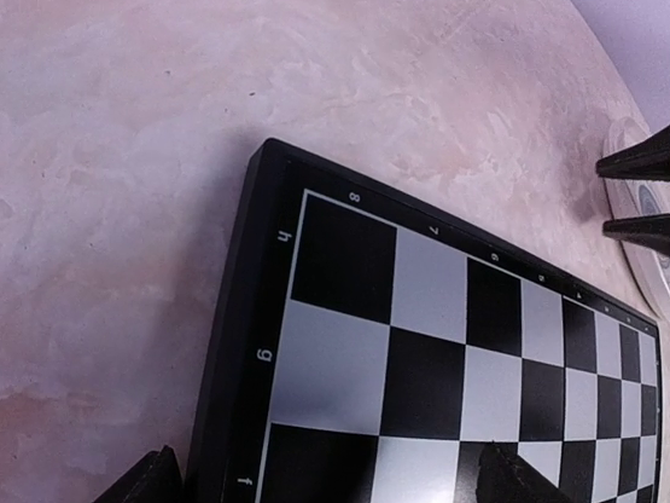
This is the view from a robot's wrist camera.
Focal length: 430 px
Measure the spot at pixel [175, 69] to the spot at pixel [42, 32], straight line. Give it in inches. ~2.0 in
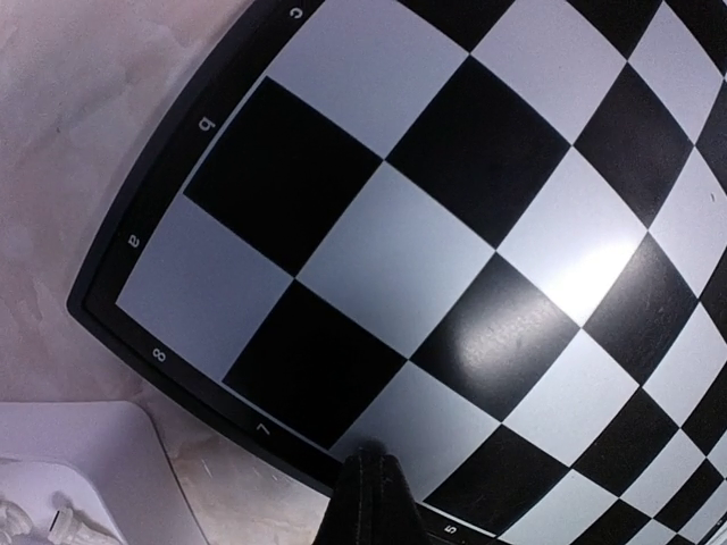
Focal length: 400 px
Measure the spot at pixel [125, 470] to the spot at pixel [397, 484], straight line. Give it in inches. ~2.8 in
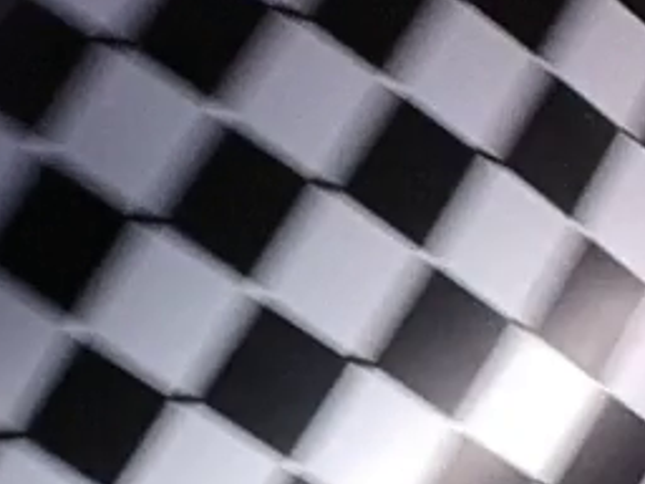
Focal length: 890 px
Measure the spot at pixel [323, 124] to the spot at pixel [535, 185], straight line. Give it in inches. ~2.4 in
